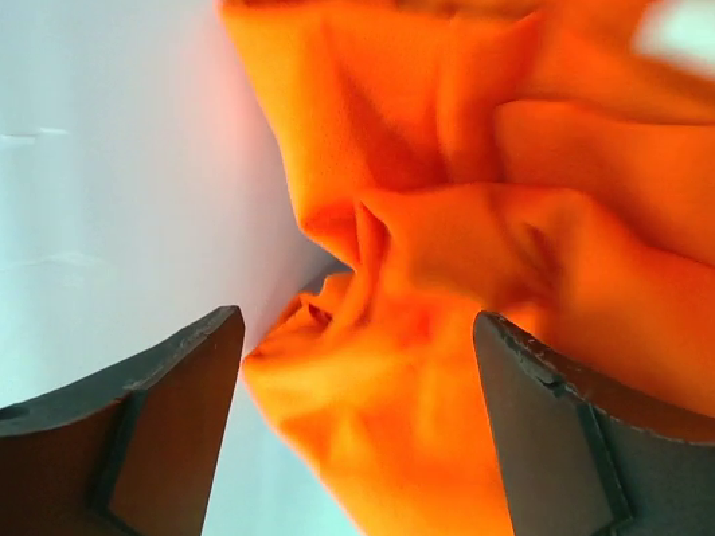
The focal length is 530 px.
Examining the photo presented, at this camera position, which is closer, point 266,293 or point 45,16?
point 45,16

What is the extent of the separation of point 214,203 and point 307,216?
0.037m

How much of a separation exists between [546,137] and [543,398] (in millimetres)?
71

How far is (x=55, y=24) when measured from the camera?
4.81 inches

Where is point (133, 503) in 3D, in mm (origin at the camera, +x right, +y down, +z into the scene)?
(-35, 37, 83)

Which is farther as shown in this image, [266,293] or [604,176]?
[266,293]

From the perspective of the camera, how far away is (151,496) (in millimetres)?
89

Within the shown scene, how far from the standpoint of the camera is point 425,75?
133 mm

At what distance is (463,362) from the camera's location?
145mm

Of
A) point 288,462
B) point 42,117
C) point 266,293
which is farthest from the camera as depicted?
point 288,462

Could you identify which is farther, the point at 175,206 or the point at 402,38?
the point at 175,206

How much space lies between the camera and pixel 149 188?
157 millimetres

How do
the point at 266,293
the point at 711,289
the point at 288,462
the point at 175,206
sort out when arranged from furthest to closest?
the point at 288,462 > the point at 266,293 > the point at 175,206 > the point at 711,289

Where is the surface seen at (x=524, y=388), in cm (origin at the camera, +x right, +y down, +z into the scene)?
(3.3, 2.4, 10.4)

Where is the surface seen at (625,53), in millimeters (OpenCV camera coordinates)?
(62, -49, 117)

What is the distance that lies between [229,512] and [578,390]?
22.3 cm

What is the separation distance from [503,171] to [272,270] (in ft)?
0.324

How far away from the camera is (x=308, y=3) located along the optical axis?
0.134m

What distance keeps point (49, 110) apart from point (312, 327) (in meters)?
0.102

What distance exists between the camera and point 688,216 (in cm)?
11.3

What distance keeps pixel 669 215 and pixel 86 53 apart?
0.145 meters

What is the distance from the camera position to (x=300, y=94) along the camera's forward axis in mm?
139

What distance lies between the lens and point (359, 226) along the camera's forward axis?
0.150m
